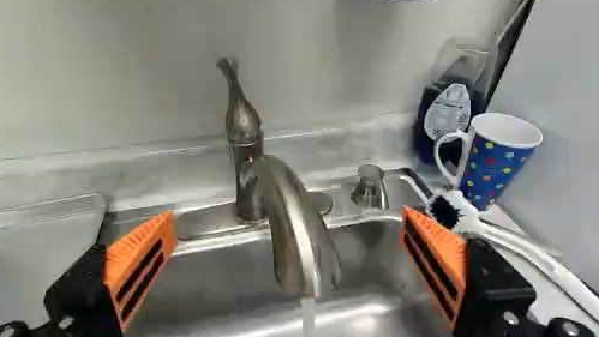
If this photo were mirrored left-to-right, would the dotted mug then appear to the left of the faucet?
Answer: yes
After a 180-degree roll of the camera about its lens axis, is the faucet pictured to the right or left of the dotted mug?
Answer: right
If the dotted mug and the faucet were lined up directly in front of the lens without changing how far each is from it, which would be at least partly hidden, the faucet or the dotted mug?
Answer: the dotted mug
